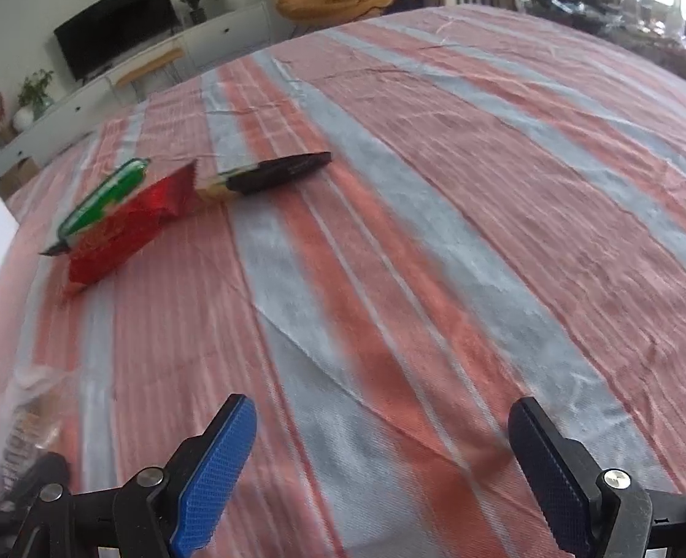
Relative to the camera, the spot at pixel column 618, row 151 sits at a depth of 19.6 cm.
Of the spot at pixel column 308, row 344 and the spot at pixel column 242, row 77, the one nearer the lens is the spot at pixel column 308, row 344.
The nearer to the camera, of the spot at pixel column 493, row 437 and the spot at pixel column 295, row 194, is the spot at pixel column 493, row 437.
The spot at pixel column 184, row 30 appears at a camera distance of 213.7 cm.
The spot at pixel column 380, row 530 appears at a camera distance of 10.1 cm.
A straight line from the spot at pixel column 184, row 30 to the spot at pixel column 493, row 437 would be 301.4 cm long.
